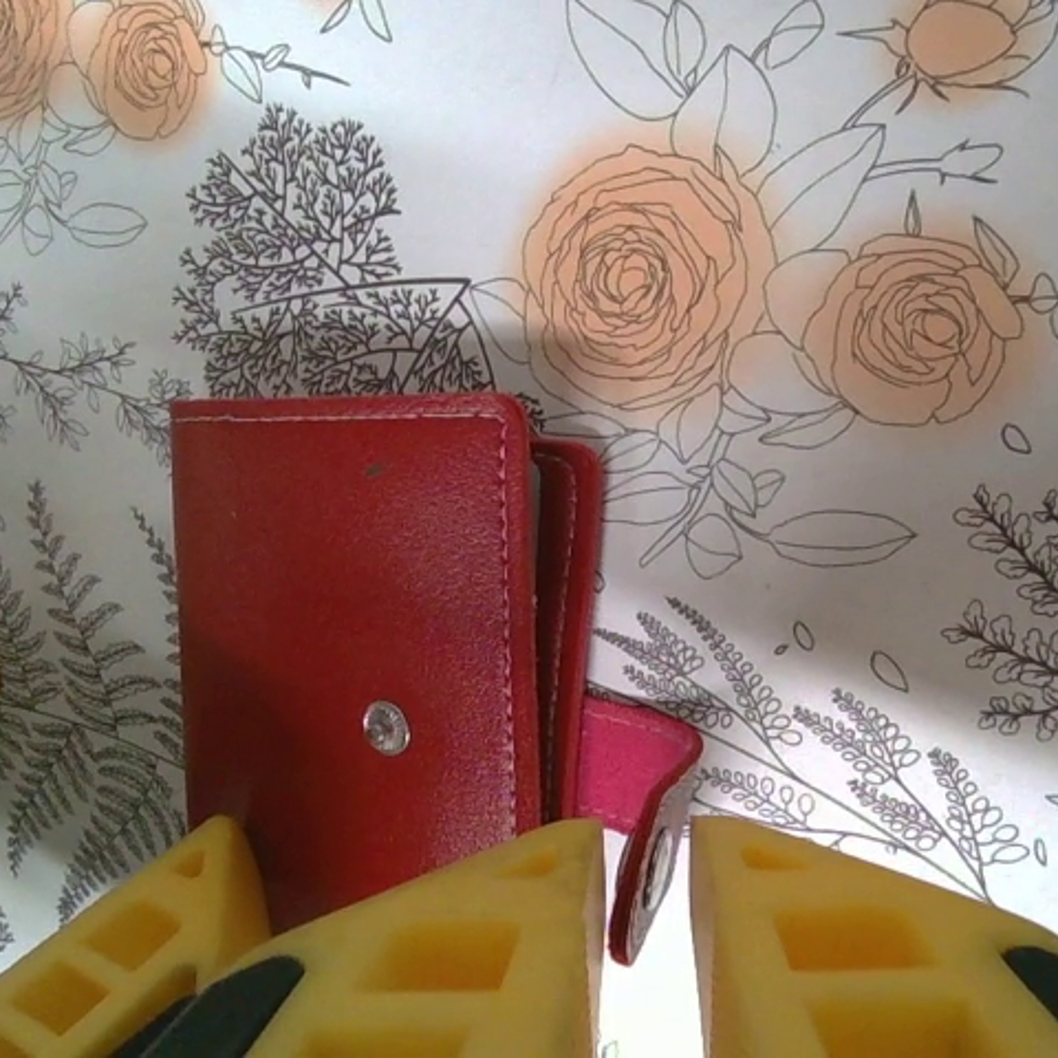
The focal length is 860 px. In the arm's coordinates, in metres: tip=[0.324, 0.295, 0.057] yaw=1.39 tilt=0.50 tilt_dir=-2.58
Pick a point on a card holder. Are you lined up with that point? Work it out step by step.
Card holder: pixel (347, 640)
Where the gripper would land: (741, 737)
Error right in the picture ≈ -0.059 m
Error up in the picture ≈ 0.015 m
Picture right, in the arm's axes = (cos(yaw), sin(yaw)) = (cos(1.39), sin(1.39)) = (0.180, 0.984)
Picture up, in the arm's axes = (-sin(yaw), cos(yaw)) = (-0.984, 0.180)
Move = error right * picture right + error up * picture up = -0.059 * (0.180, 0.984) + 0.015 * (-0.984, 0.180) = (-0.025, -0.055) m
Goal = tip + move = (0.324, 0.295) + (-0.025, -0.055) = (0.299, 0.240) m
Length of the move = sqrt((-0.025)^2 + (-0.055)^2) = 0.060 m
Lined up (within 0.02 m)? 0.060 >= 0.02, so no
